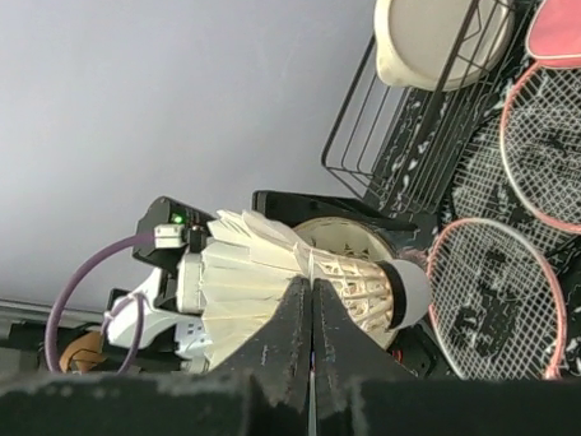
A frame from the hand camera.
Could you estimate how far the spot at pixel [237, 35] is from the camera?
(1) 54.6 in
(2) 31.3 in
2
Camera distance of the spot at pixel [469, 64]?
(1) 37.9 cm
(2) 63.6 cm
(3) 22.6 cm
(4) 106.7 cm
2
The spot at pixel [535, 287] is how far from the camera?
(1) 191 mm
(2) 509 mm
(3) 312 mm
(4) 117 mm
2
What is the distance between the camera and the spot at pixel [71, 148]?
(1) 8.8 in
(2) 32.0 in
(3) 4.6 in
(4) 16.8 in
2
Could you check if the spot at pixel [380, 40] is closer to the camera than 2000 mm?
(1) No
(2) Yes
2
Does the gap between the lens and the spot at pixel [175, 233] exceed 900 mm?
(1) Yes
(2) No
2
